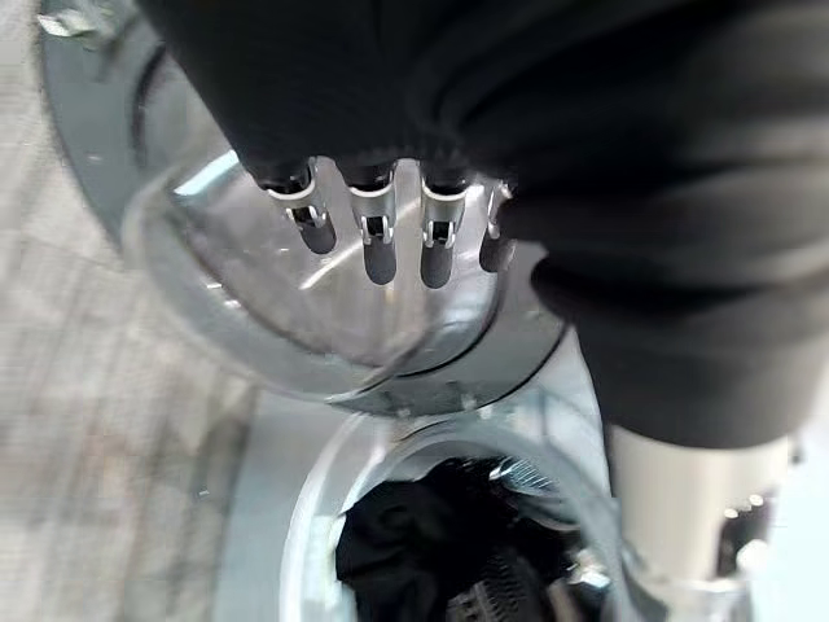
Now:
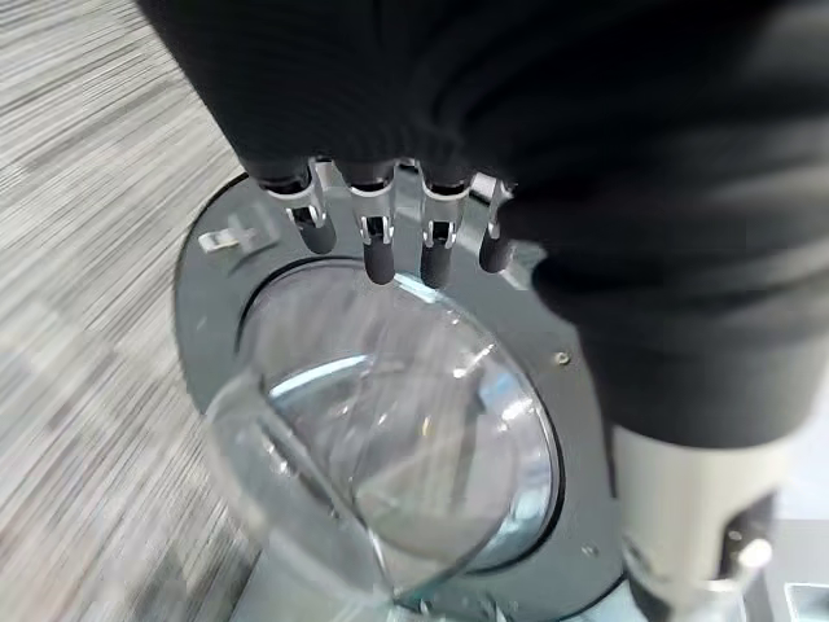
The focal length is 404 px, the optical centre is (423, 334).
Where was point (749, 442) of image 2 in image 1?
on the gripper
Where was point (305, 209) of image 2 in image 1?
on the gripper
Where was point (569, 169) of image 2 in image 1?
on the gripper
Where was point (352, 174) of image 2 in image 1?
on the gripper
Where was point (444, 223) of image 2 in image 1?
on the gripper
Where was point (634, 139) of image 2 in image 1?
on the gripper
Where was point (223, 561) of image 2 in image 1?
[220, 423]
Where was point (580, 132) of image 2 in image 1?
on the gripper
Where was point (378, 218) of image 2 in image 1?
on the gripper
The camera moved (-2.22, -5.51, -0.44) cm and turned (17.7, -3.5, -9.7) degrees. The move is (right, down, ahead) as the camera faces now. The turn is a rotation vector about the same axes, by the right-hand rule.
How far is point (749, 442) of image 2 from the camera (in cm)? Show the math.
Same point in image 1: it moves with the camera, so can't triangulate
Estimated depth ≈ 5.9 cm
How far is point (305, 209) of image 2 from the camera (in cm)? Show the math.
Same point in image 1: it moves with the camera, so can't triangulate
Estimated depth ≈ 14.8 cm
